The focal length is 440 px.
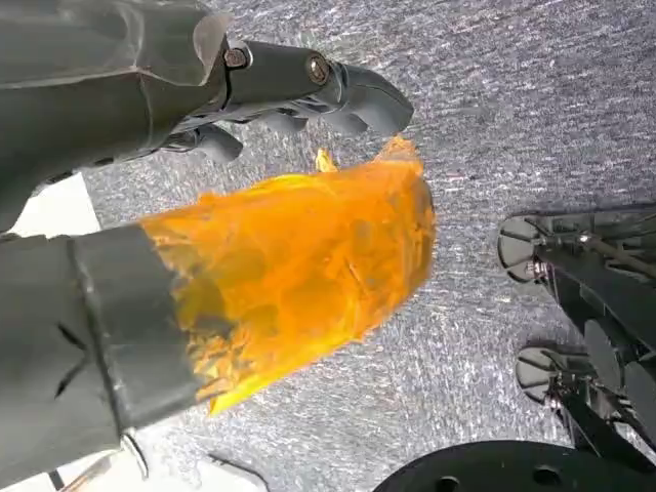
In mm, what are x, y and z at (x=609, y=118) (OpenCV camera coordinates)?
(327, -149, 531)

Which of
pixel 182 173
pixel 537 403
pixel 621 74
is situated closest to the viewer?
pixel 621 74

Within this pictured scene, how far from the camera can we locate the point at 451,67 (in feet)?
1.990

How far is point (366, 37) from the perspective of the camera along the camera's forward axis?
652 millimetres

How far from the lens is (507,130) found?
59.8 centimetres

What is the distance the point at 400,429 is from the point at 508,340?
0.315 m

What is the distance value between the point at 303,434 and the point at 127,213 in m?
0.710

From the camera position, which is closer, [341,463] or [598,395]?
[598,395]

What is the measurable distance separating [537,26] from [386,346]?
1.862ft

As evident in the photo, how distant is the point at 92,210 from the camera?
1181mm

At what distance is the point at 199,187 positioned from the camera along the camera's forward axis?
92.9 cm

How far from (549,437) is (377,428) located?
0.326 meters

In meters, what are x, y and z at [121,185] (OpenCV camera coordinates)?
(-0.524, -0.155, 1.077)

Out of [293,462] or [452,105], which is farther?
[293,462]

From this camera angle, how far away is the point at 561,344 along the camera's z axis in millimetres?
669

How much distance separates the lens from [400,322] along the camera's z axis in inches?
32.18

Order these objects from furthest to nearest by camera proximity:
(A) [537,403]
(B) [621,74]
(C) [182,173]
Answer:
1. (C) [182,173]
2. (A) [537,403]
3. (B) [621,74]

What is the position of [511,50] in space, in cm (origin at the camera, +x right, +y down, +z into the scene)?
(22.8, -24.4, 56.0)

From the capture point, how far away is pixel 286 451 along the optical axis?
43.58 inches

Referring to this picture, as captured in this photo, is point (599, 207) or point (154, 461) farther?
point (154, 461)

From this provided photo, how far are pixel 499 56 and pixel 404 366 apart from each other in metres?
0.544

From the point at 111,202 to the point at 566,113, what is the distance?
104.3 cm

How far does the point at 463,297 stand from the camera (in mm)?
732
